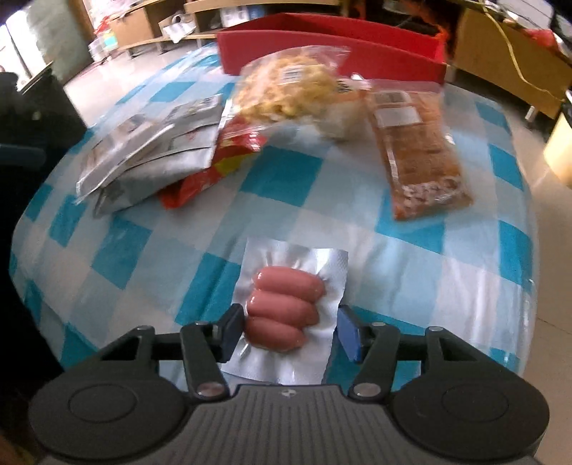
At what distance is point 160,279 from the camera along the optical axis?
0.18 metres

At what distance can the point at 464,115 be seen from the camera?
248 mm

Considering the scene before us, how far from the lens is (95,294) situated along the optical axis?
7.26 inches

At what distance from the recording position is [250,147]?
191 mm

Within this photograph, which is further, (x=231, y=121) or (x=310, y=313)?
(x=231, y=121)

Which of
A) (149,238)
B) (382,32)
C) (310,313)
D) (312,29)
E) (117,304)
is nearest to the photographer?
(310,313)

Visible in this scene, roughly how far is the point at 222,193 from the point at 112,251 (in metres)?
0.11

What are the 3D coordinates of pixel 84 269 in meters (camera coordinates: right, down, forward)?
(-0.190, 0.019, 0.196)

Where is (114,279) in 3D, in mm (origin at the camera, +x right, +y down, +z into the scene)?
(-144, 25, 188)

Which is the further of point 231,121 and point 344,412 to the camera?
point 231,121

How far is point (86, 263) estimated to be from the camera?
198mm

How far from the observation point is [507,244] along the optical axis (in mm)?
170

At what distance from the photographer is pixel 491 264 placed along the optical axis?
0.16 meters

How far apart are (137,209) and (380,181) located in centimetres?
21.4

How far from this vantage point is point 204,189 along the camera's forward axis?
0.21 m

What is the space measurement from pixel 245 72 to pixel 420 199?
0.19m

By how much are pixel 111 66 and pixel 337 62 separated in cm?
210.3

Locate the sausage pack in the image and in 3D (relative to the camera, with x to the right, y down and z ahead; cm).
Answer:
(290, 315), at (0.1, 3.4, 13.5)
